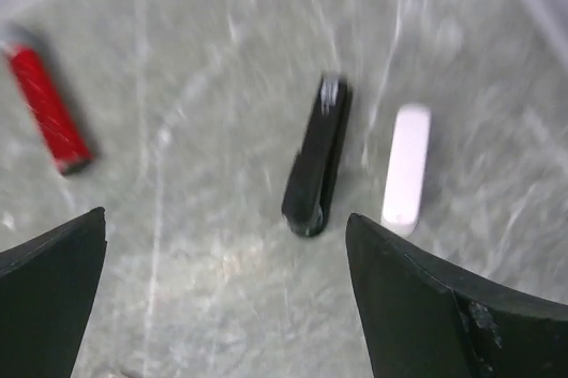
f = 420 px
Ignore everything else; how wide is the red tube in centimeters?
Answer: Around 3.7 cm, I'd say.
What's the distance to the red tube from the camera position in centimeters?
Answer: Somewhere near 47.3 cm.
